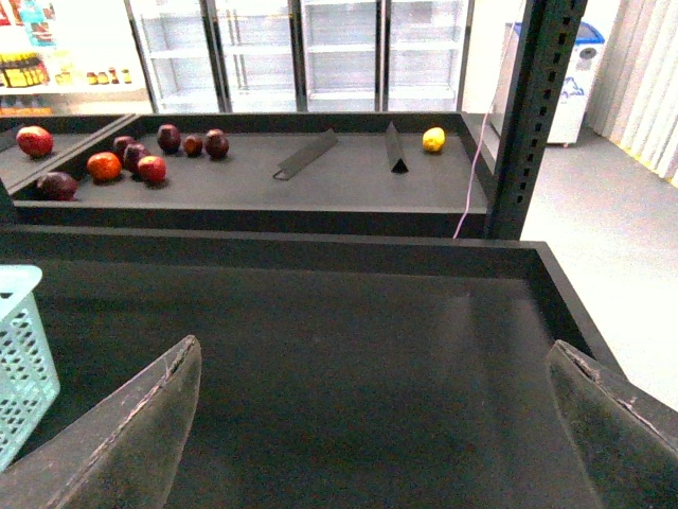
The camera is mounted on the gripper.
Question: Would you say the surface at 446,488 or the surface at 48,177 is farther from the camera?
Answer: surface at 48,177

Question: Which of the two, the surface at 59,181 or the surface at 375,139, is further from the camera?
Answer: surface at 375,139

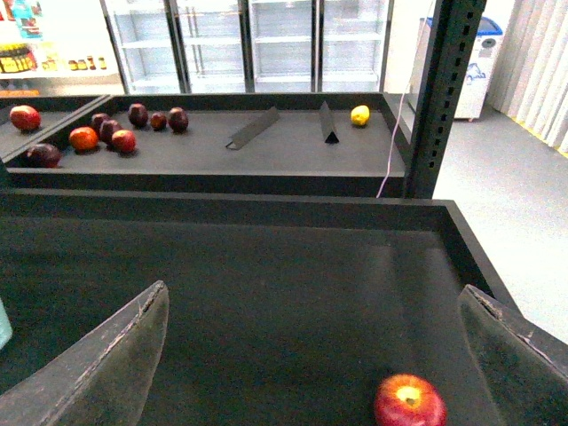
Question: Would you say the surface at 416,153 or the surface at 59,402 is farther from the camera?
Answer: surface at 416,153

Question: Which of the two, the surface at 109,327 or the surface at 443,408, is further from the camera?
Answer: surface at 443,408

